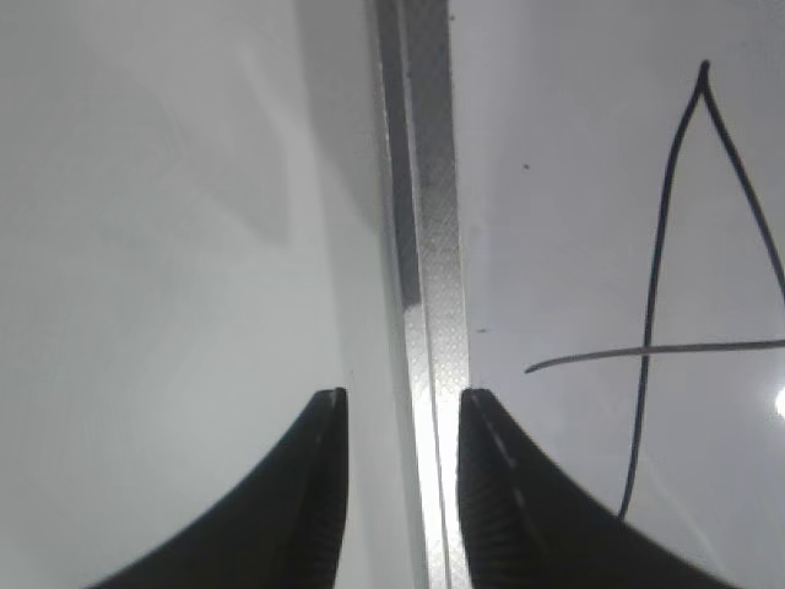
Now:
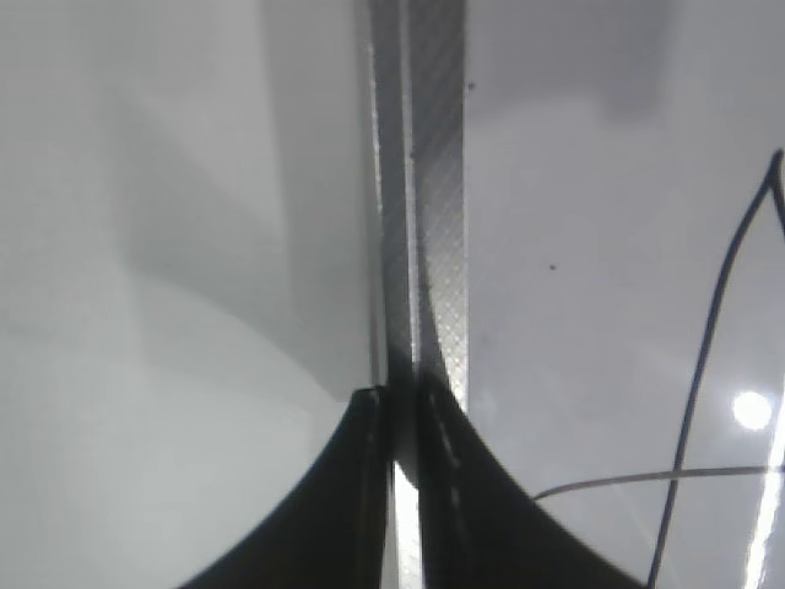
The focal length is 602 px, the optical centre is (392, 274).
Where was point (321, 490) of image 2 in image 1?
on the gripper
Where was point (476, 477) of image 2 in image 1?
on the gripper
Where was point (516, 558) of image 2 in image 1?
on the gripper
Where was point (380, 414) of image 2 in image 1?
on the gripper
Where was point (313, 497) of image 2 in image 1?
on the gripper
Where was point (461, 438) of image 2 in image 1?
on the gripper
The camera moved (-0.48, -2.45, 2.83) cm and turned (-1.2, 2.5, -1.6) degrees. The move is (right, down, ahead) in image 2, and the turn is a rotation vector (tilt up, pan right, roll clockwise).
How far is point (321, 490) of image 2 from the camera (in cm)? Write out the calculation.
In image 1: it moves with the camera, so can't triangulate
Depth by eye ≈ 8.1 cm
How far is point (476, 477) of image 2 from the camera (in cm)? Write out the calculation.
In image 1: it moves with the camera, so can't triangulate
Depth by eye ≈ 8.4 cm
